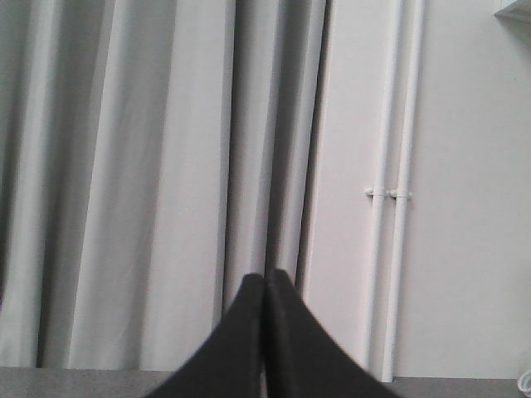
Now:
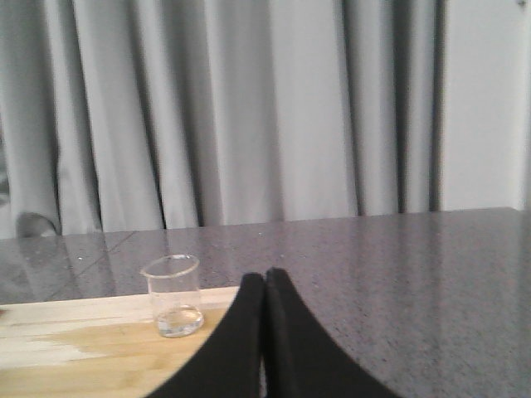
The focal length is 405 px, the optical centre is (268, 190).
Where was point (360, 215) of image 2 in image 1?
hidden
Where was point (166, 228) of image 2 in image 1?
out of view
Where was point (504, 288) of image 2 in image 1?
out of view
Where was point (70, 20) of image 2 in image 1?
out of view
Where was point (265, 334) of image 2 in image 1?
on the gripper
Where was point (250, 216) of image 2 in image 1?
[100, 360]
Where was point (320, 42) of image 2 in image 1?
[209, 197]
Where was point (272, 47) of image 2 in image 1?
[163, 190]
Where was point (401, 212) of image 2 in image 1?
hidden
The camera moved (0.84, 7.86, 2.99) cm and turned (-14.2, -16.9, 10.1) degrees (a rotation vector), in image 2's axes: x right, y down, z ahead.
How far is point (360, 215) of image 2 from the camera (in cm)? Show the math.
In image 1: hidden, so can't triangulate
Depth ≈ 74.5 cm
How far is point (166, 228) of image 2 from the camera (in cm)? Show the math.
In image 1: out of view, so can't triangulate
Depth ≈ 78.3 cm
